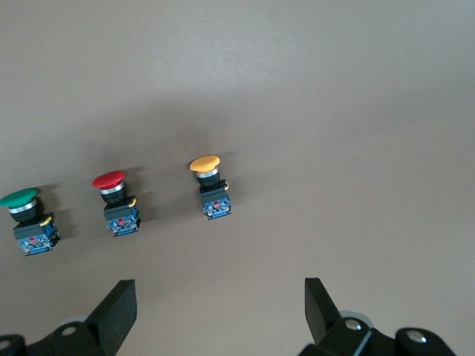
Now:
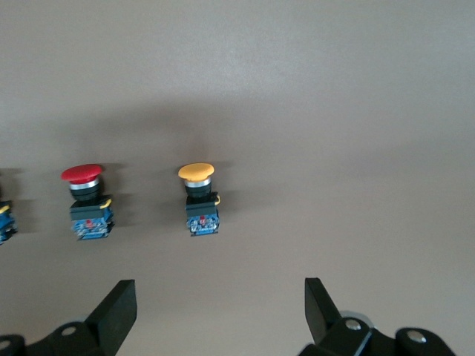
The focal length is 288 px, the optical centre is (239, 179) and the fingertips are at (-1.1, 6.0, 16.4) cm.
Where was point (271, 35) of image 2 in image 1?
[251, 38]
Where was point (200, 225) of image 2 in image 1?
[215, 209]
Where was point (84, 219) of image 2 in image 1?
[116, 218]
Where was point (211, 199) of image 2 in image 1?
[221, 186]
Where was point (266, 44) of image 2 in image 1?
[248, 45]
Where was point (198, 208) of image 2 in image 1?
[211, 195]
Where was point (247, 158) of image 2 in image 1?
[247, 146]
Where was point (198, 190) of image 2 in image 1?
[209, 180]
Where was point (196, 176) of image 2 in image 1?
[205, 168]
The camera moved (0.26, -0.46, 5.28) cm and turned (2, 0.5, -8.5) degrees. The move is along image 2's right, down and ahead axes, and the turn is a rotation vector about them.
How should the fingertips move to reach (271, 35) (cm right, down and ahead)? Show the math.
In image 1: (251, 38)
Lens distortion: small
With the camera's turn undone = (251, 38) rotated by (-2, -0.5, 8.5) degrees = (268, 53)
Shift in y = 53 - 35 = 18 px
Pixels from centre = 53 - 179 = -126 px
Depth = (focal length * move down - pixels from centre * move ahead) / shift = (288 * (-0.46) - (-126) * 5.28) / 18 = (-132.48 - (-665.28)) / 18 = 532.8 / 18 = 29.6 cm
Right of the camera = (x - centre x) * depth / focal length = (271 - 239) * 29.6 / 288 = 3.3 cm
Down from the camera = (y - centre y) * depth / focal length = (35 - 179) * 29.6 / 288 = -14.8 cm
From the fingertips = (right, down, depth) - fingertips = (3.3, -14.8, 29.6) - (-1.1, 6.0, 16.4) = (4.4, -20.8, 13.2) cm
Between the fingers? no
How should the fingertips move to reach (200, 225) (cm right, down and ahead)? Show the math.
In image 1: (215, 209)
Lens distortion: small
With the camera's turn undone = (215, 209) rotated by (-2, -0.5, 8.5) degrees = (207, 215)
Shift in y = 215 - 225 = -10 px
Pixels from centre = 215 - 179 = 36 px
Depth = (focal length * move down - pixels from centre * move ahead) / shift = (288 * (-0.46) - 36 * 5.28) / (-10) = (-132.48 - 190.08) / (-10) = -322.56 / (-10) = 32.3 cm
Right of the camera = (x - centre x) * depth / focal length = (200 - 239) * 32.3 / 288 = -4.4 cm
Down from the camera = (y - centre y) * depth / focal length = (225 - 179) * 32.3 / 288 = 5.2 cm
From the fingertips = (right, down, depth) - fingertips = (-4.4, 5.2, 32.3) - (-1.1, 6.0, 16.4) = (-3.3, -0.8, 15.9) cm
Between the fingers? no
